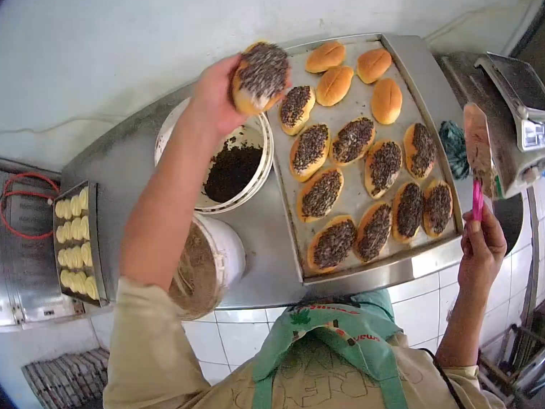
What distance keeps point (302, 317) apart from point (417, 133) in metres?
0.46

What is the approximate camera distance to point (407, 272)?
1.416 feet

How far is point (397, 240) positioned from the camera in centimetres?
41.4

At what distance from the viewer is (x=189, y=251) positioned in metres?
0.54

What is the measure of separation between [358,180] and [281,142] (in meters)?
0.20

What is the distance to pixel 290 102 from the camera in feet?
1.56

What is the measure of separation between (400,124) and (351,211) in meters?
0.26

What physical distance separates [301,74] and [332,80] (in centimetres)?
11.1

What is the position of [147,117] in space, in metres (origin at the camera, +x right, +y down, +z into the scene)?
(-0.442, -0.299, 0.646)

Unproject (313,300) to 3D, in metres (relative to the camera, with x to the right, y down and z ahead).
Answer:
(0.090, 0.219, 0.465)

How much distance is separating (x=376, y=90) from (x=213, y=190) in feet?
1.54

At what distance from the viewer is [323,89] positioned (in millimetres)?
468

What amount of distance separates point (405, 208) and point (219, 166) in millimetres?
439

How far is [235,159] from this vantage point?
1.727 feet

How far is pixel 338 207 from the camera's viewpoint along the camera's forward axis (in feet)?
1.54

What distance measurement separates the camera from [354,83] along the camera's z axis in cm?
48.2

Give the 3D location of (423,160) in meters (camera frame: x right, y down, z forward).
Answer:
(0.329, -0.094, 0.397)

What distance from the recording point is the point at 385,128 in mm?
462
